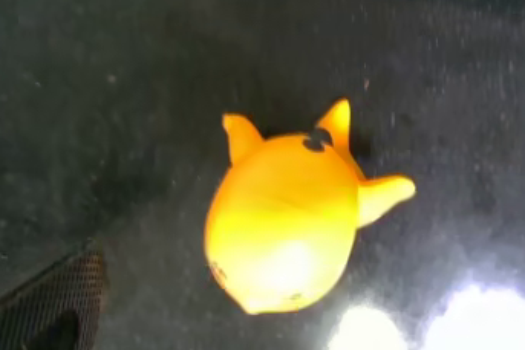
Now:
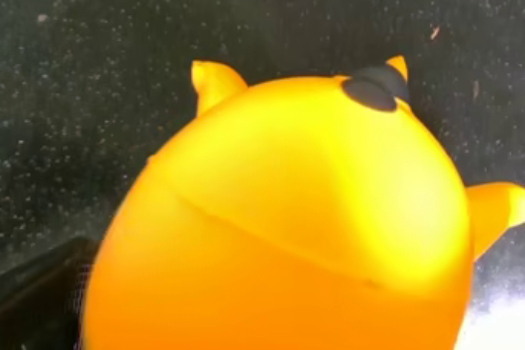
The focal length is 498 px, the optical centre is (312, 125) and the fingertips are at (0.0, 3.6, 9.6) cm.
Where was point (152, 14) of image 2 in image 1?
[186, 74]
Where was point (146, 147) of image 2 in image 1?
[185, 163]
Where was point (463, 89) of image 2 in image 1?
[385, 118]
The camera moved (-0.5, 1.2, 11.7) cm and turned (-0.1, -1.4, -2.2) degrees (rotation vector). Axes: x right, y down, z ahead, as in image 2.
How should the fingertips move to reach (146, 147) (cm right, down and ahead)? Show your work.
Match in image 1: (185, 163)
Lens distortion: small
Without the rotation = (185, 163) rotated by (0.1, 1.4, 2.2) degrees = (197, 157)
Parallax in x = 197 - 146 = 51 px
Pixels from centre = 197 - 312 = -115 px
Depth = (focal length * move right - pixels from centre * move ahead) / parallax = (498 * (-0.5) - (-115) * 11.7) / 51 = (-249 - (-1345.5)) / 51 = 1096.5 / 51 = 21.5 cm
Right of the camera = (x - centre x) * depth / focal length = (146 - 312) * 21.5 / 498 = -7.2 cm
Down from the camera = (y - centre y) * depth / focal length = (147 - 125) * 21.5 / 498 = 0.9 cm
Offset = (right, down, depth) - fingertips = (-7.2, 0.9, 21.5) - (0.0, 3.6, 9.6) = (-7.2, -2.7, 11.9) cm
Between the fingers? no
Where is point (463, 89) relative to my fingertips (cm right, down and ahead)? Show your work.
Match in image 1: (385, 118)
Lens distortion: small
Without the rotation = (385, 118) rotated by (0.1, 1.4, 2.2) degrees = (398, 120)
Parallax in x = 398 - 463 = -65 px
Pixels from centre = 398 - 312 = 86 px
Depth = (focal length * move right - pixels from centre * move ahead) / parallax = (498 * (-0.5) - 86 * 11.7) / (-65) = (-249 - 1006.2) / (-65) = -1255.2 / (-65) = 19.3 cm
Right of the camera = (x - centre x) * depth / focal length = (463 - 312) * 19.3 / 498 = 5.9 cm
Down from the camera = (y - centre y) * depth / focal length = (89 - 125) * 19.3 / 498 = -1.4 cm
Offset = (right, down, depth) - fingertips = (5.9, -1.4, 19.3) - (0.0, 3.6, 9.6) = (5.9, -5.0, 9.7) cm
Between the fingers? no
